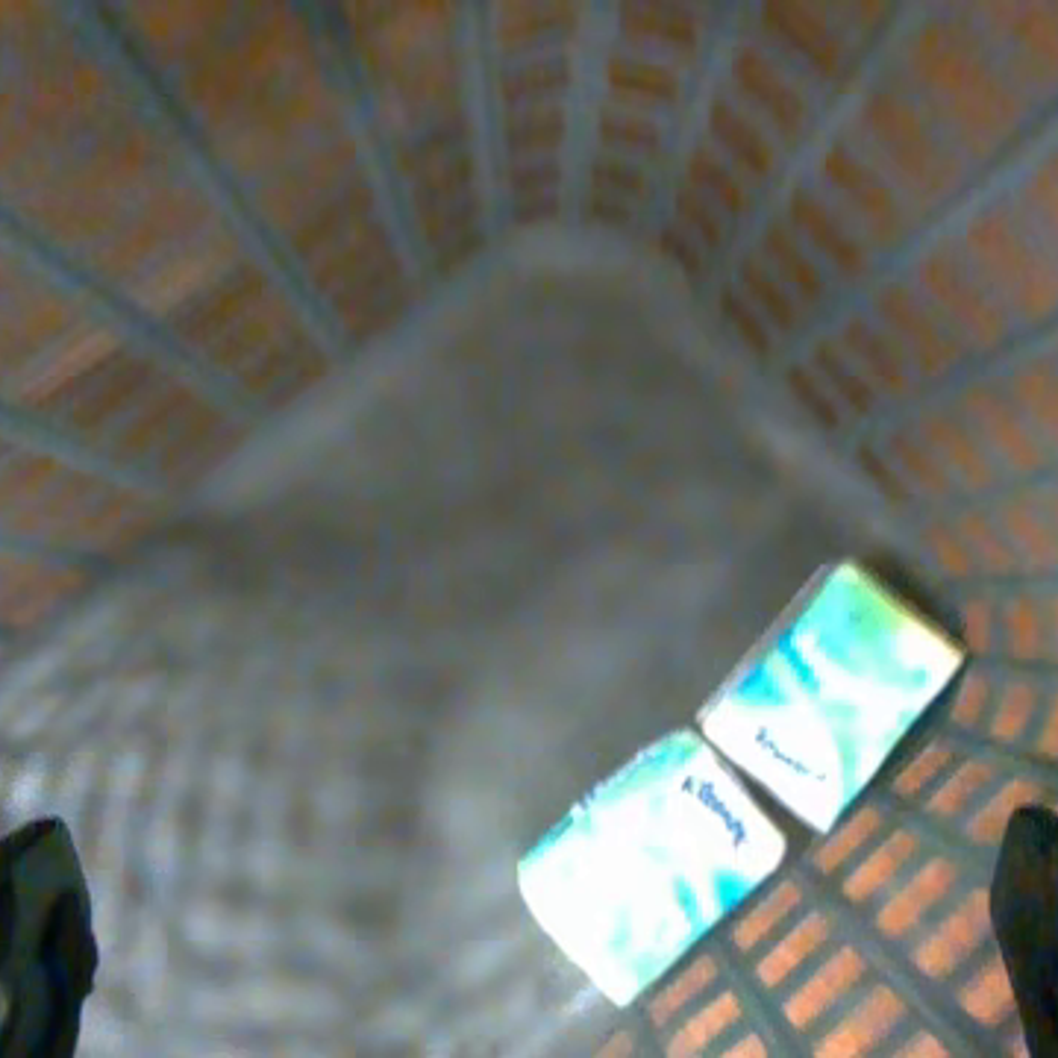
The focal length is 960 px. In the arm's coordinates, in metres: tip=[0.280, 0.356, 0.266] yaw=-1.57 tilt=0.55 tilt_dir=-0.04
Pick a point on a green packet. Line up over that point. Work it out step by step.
Green packet: at (665, 847)
Spot straight below the gripper: (527, 694)
Offset right in the picture: about 0.046 m
Offset up in the picture: about -0.049 m
Picture right, in the arm's axes = (cos(yaw), sin(yaw)) = (cos(-1.57), sin(-1.57)) = (0.001, -1.000)
Picture up, in the arm's axes = (-sin(yaw), cos(yaw)) = (1.000, 0.001)
Move = offset right * picture right + offset up * picture up = 0.046 * (0.001, -1.000) + (-0.049) * (1.000, 0.001) = (-0.049, -0.046) m
Goal = tip + move = (0.280, 0.356) + (-0.049, -0.046) = (0.231, 0.310) m
Distance to move = sqrt((-0.049)^2 + (-0.046)^2) = 0.067 m
Lined up already (within 0.02 m)? 0.067 >= 0.02, so no
